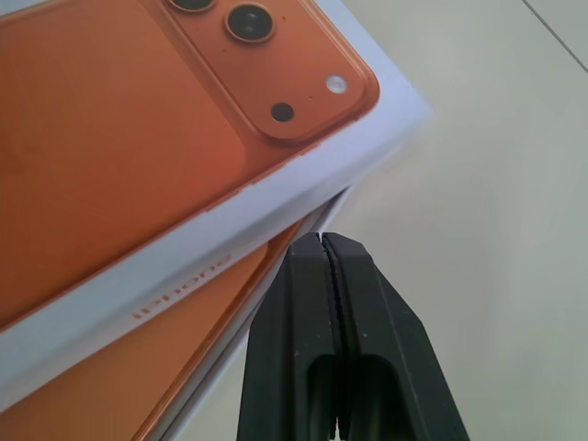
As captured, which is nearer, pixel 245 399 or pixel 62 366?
pixel 245 399

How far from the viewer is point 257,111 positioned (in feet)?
0.39

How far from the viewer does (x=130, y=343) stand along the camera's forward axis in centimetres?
11.7

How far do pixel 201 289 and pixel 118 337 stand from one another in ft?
0.10

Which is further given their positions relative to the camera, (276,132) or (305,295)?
(276,132)

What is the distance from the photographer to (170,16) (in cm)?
12.4

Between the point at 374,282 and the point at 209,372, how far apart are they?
0.07m

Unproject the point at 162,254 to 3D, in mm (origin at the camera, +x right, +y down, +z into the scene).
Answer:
(-35, 10, 101)

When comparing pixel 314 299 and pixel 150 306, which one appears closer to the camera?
pixel 314 299

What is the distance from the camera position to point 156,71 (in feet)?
0.39

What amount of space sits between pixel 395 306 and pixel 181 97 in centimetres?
9.3

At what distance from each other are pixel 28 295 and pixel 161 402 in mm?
52

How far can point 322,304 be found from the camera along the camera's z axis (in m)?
0.07

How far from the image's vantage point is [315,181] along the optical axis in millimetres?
112

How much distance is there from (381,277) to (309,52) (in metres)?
0.09

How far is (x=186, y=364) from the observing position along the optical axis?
4.69 inches

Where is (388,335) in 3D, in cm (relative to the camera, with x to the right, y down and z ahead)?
(1.7, 2.0, 6.1)

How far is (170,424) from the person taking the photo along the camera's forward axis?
0.377 ft

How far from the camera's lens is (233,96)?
0.391 feet

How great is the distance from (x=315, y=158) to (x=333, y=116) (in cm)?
1.7

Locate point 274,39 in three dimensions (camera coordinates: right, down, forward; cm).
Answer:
(-0.5, -6.3, 12.5)
